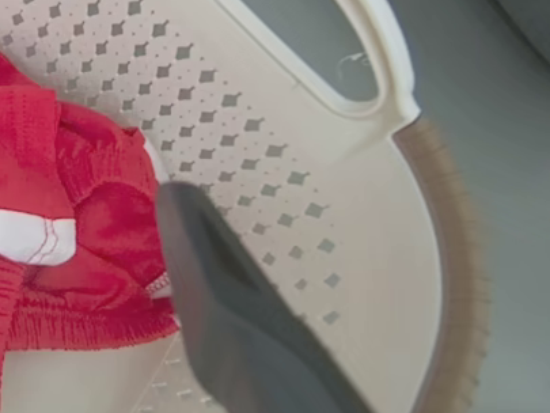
From this vantage point, how far off is point (80,329)?
A: 123 millimetres B: 62 millimetres C: 246 millimetres D: 491 millimetres
C
What's the distance between point (80,329) and point (360,246)?
A: 102 millimetres B: 48 millimetres C: 11 millimetres D: 23 millimetres
A
How far away does point (360,246) sit from the point where this was shot?
A: 109 millimetres B: 226 millimetres
B
More than 400 millimetres between the camera and point (291,71)?
A: No B: Yes
A
Find the real distance, not the image one, between point (291,71) and point (175,56).
A: 42 millimetres B: 21 millimetres C: 82 millimetres D: 160 millimetres
A
Point (361,121) — depth?
A: 462 millimetres B: 2110 millimetres C: 987 millimetres D: 216 millimetres
D
Give me the range from the camera to point (321,97).
A: 473 millimetres B: 219 millimetres C: 102 millimetres D: 47 millimetres
B
